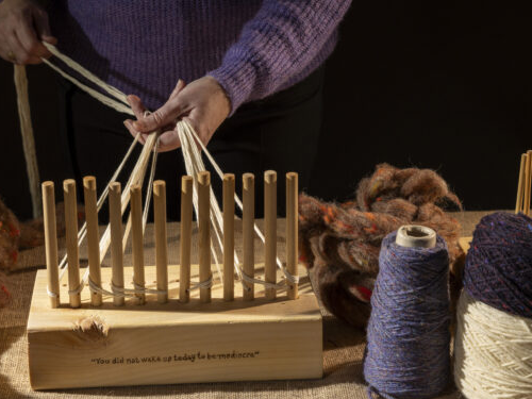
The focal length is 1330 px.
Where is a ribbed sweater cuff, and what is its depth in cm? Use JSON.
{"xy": [236, 80], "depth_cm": 170.8}
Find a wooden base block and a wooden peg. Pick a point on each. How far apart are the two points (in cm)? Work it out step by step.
Wooden base block: at (171, 337), depth: about 159.2 cm
Wooden peg: at (204, 232), depth: about 160.8 cm
Difference across the image: about 13.2 cm
Depth difference = 160.8 - 159.2 = 1.6 cm
Total distance = sqrt(difference across the image^2 + depth difference^2) = sqrt(13.2^2 + 1.6^2) = 13.3 cm
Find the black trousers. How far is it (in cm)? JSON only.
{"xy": [230, 144], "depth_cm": 196.8}
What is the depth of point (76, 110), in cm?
200.2
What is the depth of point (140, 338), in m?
1.59
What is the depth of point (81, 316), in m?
1.60
